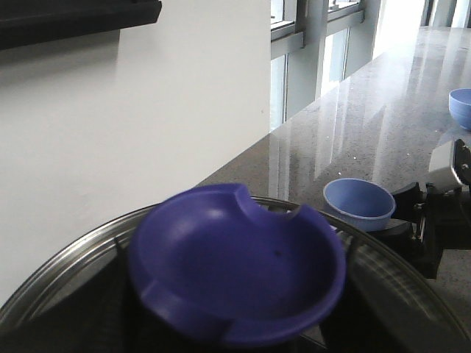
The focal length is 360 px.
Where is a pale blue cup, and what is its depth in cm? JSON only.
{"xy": [357, 201], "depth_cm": 49.2}
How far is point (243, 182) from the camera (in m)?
0.680
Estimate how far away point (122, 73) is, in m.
0.484
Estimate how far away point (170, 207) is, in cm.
10.2
